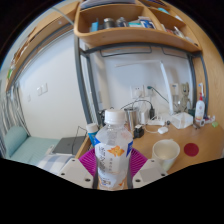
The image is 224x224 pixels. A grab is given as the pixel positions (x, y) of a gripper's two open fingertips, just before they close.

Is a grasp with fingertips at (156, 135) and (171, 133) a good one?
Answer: No

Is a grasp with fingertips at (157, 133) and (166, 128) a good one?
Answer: Yes

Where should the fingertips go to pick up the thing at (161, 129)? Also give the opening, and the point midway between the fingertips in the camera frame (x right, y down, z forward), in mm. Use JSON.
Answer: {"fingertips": [[155, 132], [170, 130]], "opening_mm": 84, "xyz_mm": [264, 106, 393]}

